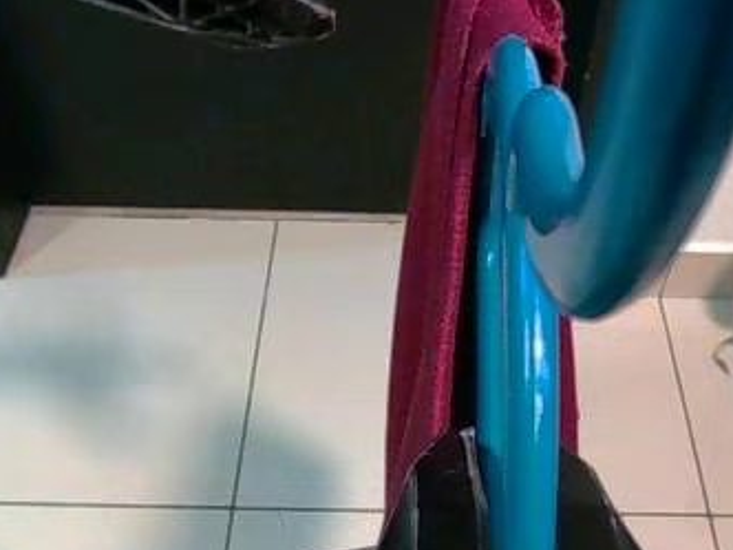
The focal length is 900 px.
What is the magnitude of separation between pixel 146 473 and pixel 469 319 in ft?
3.22

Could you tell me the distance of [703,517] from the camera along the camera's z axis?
1.01m

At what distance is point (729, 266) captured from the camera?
116.5 centimetres

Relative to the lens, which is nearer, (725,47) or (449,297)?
(725,47)

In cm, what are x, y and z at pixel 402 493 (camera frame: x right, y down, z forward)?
(0.3, 2.0, 8.3)

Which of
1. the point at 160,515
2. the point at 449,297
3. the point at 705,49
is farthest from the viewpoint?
the point at 160,515

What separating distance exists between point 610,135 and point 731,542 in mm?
1059

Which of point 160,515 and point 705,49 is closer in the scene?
point 705,49

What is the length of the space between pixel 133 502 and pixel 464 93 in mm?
966

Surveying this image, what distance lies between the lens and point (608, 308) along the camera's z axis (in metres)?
0.07

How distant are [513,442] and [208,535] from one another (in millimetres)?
958

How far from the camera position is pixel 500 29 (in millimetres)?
119

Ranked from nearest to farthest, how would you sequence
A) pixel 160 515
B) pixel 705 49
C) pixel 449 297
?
pixel 705 49 → pixel 449 297 → pixel 160 515

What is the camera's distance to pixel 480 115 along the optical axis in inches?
4.39

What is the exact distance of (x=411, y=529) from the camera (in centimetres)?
7.7

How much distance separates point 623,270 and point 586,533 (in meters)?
0.03

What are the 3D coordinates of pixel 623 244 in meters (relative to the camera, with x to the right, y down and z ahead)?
(0.018, -0.002, 0.062)

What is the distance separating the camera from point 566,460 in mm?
90

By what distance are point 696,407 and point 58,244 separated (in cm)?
88.7

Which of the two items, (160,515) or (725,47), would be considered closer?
(725,47)

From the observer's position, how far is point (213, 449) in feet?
3.44

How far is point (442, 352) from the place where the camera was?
109 mm

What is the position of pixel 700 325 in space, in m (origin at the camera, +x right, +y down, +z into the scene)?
(0.457, 0.069, 1.207)
